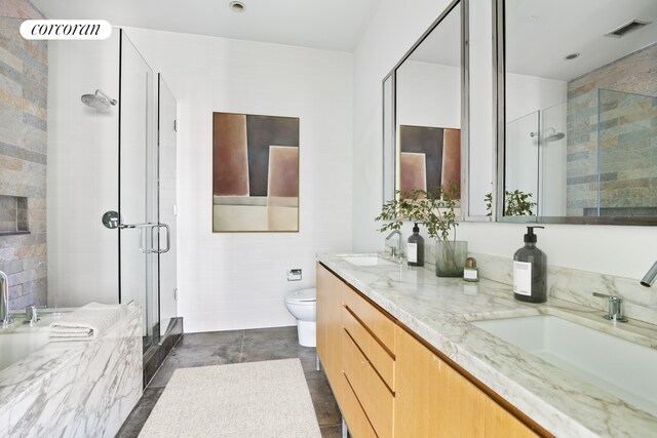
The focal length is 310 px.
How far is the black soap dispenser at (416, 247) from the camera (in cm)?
167.5
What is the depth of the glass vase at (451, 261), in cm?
135.1
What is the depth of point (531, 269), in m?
0.957
